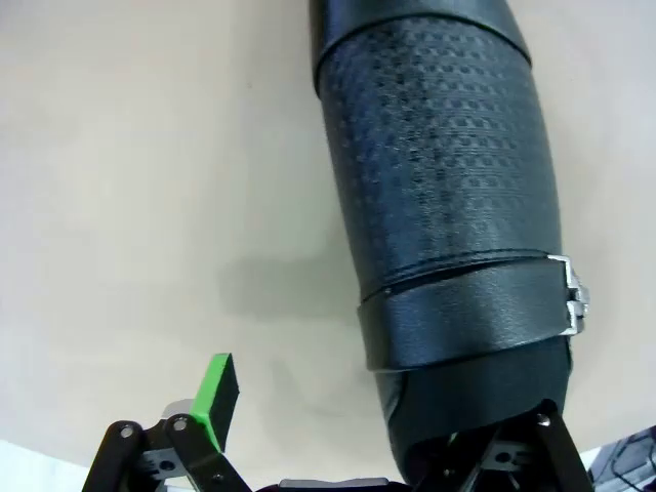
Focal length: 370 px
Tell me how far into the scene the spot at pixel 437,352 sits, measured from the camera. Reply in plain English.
The spot at pixel 437,352 is at a depth of 8.6 cm.
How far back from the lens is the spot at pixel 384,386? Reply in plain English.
Relative to the camera, the spot at pixel 384,386 sits at a depth of 10.1 cm.
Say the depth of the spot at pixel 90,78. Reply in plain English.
In camera coordinates, the spot at pixel 90,78 has a depth of 13.9 cm.
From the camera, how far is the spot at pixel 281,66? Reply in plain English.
From where the picture was taken, the spot at pixel 281,66 is about 13.8 cm away.
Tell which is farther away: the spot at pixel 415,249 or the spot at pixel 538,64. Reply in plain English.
Of the spot at pixel 415,249 and the spot at pixel 538,64, the more distant from the viewpoint is the spot at pixel 538,64.
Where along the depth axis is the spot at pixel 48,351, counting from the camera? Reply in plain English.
The distance from the camera to the spot at pixel 48,351 is 21.8 cm.
